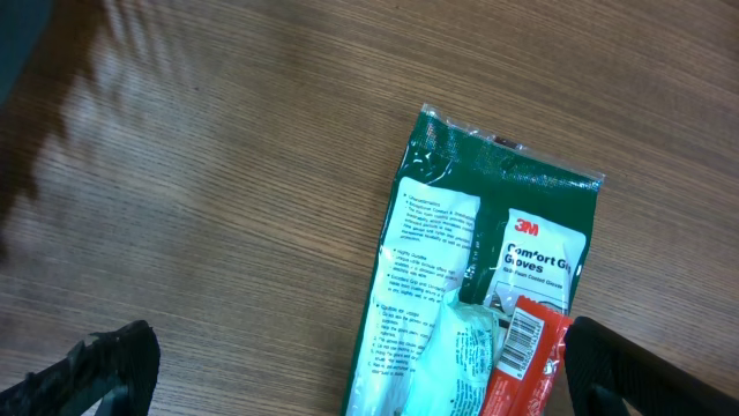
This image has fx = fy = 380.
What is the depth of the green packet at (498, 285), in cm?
24.1
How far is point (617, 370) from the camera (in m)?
0.072
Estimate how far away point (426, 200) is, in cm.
22.8
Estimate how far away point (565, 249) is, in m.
0.237
